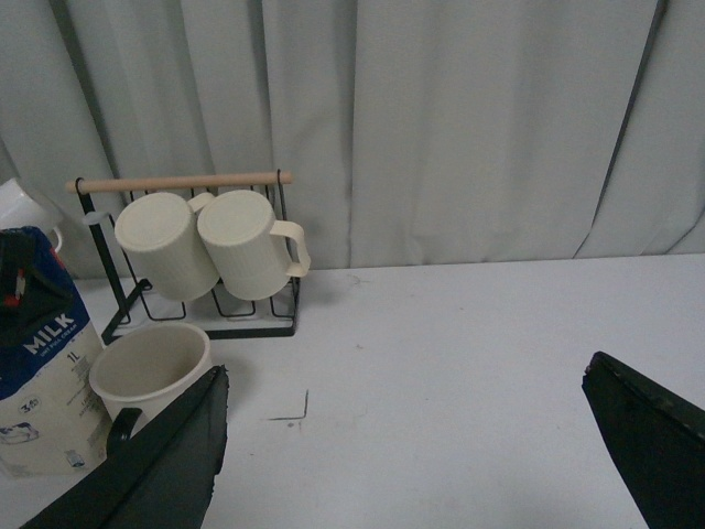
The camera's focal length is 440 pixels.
Between the cup and the image centre, which has the smaller pixel x-coordinate, the centre or the object?
Answer: the object
Hit the cup sideways toward the farthest side edge of the frame. Which way is that, right or left?
Answer: right
